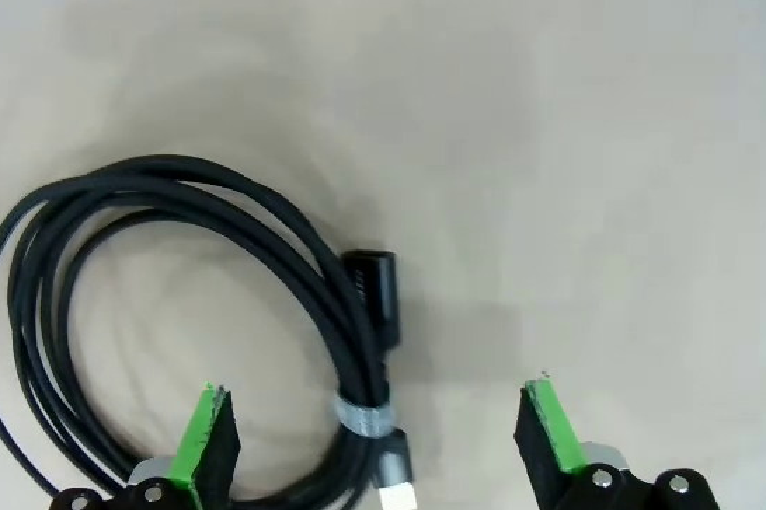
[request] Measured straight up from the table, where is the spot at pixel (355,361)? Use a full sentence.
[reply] Measured up from the table, the spot at pixel (355,361) is at 21 mm.
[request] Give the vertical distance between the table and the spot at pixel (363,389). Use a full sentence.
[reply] Measured up from the table, the spot at pixel (363,389) is at 22 mm.
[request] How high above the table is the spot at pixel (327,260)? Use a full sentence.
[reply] Measured up from the table, the spot at pixel (327,260) is at 17 mm.
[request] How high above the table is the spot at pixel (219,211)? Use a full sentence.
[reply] The spot at pixel (219,211) is 19 mm above the table.
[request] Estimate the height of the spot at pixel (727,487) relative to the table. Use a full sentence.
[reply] Relative to the table, the height of the spot at pixel (727,487) is 0 mm.
